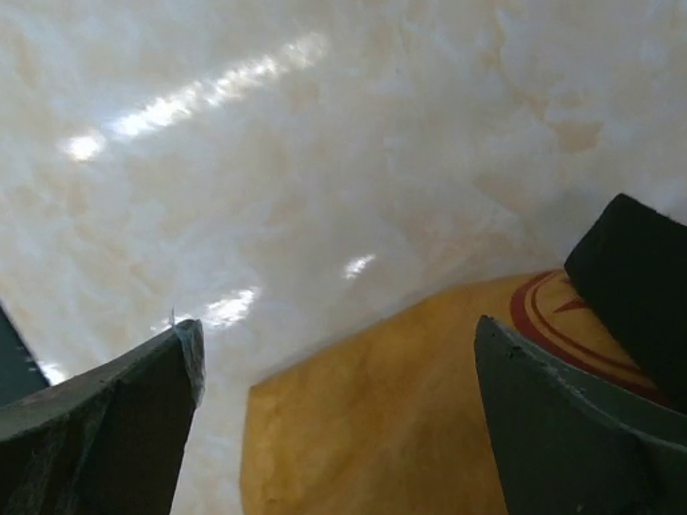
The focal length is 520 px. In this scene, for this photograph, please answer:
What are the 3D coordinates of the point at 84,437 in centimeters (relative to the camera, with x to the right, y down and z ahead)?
(-4.0, 2.8, 8.0)

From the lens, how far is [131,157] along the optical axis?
230 millimetres

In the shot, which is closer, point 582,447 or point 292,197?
point 582,447

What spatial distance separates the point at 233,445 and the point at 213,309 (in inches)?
2.97

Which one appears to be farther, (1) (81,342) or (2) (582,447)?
(1) (81,342)

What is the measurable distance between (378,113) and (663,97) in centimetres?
12.7

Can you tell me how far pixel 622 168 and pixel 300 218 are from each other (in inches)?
5.88

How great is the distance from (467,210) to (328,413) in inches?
4.35

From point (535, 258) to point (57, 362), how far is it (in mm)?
237

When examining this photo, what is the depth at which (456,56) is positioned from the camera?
22.1 centimetres

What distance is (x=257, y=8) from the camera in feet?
0.704

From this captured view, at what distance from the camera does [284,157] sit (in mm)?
231

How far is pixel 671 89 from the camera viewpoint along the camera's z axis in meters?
0.227

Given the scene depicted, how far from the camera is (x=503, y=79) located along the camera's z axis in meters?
0.224

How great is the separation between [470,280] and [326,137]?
9.5 cm

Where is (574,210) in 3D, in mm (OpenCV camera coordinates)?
(108, -22, 240)

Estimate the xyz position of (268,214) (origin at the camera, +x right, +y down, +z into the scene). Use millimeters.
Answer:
(-34, -19, 238)

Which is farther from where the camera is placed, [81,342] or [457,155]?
[81,342]

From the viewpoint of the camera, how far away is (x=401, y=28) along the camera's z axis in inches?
8.58

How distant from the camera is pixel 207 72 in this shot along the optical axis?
22.1 centimetres

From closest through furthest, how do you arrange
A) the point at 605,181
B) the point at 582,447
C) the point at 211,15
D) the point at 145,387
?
the point at 582,447
the point at 145,387
the point at 211,15
the point at 605,181

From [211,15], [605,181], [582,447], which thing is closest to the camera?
[582,447]

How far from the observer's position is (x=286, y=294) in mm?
248
